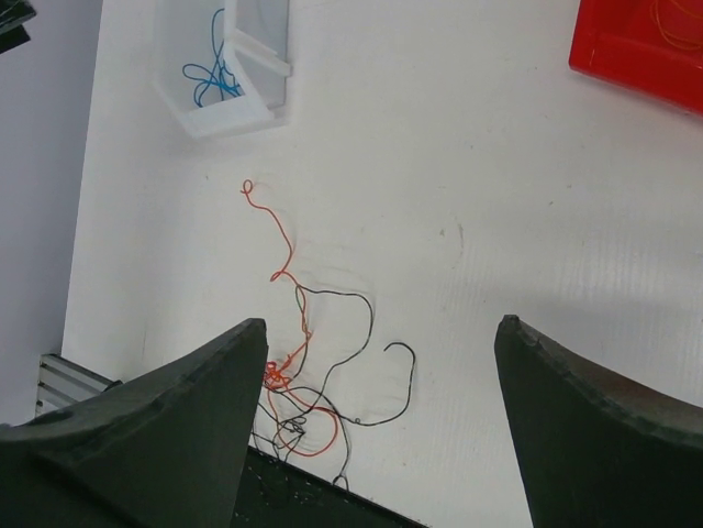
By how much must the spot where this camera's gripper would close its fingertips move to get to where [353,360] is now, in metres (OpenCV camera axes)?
(-0.007, 0.066, 0.271)

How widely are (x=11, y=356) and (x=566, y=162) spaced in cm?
79.9

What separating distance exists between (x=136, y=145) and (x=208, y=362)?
2.043 feet

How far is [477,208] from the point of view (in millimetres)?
361

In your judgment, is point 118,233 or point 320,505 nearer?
point 320,505

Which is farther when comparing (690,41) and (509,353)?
(690,41)

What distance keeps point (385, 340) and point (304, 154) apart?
19.9 cm

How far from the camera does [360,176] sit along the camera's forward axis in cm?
42.8

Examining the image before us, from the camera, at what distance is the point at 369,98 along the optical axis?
429 millimetres

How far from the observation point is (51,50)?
73.2cm

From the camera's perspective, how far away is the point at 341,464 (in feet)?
1.379

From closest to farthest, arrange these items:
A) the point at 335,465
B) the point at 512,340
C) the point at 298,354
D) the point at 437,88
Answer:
1. the point at 512,340
2. the point at 437,88
3. the point at 335,465
4. the point at 298,354

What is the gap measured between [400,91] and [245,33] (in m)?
0.157

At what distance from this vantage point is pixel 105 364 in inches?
25.71

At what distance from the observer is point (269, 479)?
0.469 m

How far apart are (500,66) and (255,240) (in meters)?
0.287

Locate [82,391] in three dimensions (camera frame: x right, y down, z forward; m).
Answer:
(-0.373, 0.177, 0.683)

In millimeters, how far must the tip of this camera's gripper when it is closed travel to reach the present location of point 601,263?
224

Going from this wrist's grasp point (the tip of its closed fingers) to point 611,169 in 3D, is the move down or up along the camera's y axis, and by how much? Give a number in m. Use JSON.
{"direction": "up", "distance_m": 0.082}

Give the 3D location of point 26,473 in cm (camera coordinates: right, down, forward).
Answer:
(-3.4, 2.2, 5.2)

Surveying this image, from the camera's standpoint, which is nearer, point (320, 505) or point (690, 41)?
point (690, 41)

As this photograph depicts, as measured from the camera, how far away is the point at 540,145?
33.5 cm

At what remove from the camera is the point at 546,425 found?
0.100m

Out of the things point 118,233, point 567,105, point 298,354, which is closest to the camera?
point 567,105

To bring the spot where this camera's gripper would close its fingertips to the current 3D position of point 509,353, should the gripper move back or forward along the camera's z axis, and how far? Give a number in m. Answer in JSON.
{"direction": "back", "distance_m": 0.018}

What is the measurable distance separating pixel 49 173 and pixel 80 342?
0.866 ft

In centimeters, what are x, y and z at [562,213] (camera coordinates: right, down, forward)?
(14.9, -3.5, 32.3)
